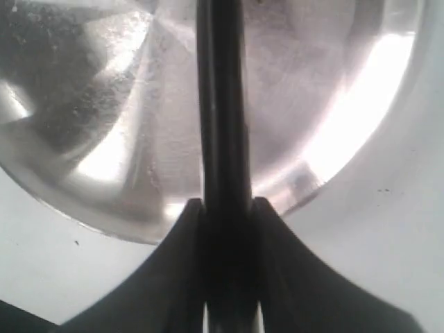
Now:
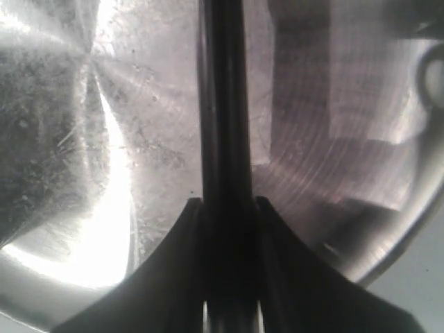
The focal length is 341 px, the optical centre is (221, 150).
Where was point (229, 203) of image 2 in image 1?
moved
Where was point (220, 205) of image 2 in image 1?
moved
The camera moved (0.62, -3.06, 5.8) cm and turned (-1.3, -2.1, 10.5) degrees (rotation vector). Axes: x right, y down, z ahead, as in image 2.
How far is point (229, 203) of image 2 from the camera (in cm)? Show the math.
Same point in image 1: it moved, so can't triangulate
Depth: about 10.5 cm
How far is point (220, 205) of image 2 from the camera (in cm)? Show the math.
Same point in image 1: it moved, so can't triangulate
Depth: about 10.5 cm
